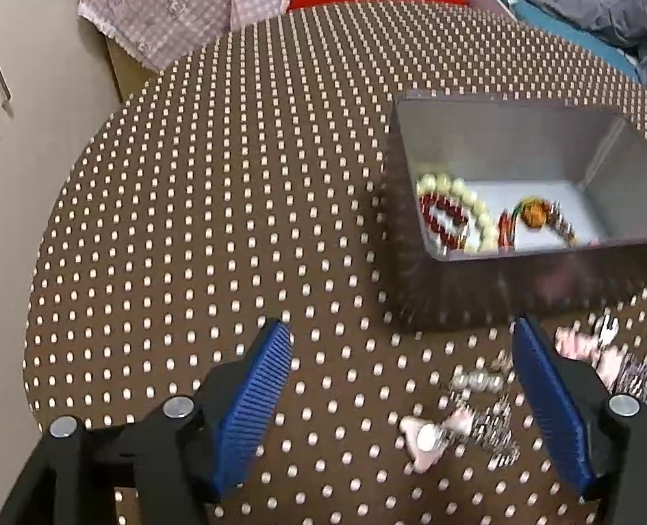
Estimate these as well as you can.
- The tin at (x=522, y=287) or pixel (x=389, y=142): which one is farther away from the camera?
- Pixel (x=389, y=142).
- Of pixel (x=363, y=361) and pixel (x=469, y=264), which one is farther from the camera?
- Pixel (x=363, y=361).
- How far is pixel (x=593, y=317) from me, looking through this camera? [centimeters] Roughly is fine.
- 19 cm.
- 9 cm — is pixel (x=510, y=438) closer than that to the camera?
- Nope.
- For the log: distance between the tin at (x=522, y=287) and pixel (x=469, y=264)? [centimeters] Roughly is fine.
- 4 cm.
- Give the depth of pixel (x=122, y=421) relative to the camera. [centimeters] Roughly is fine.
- 17 cm.
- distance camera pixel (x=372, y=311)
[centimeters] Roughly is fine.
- 20 cm.
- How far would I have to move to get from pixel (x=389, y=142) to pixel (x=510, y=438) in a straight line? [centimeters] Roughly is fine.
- 15 cm.
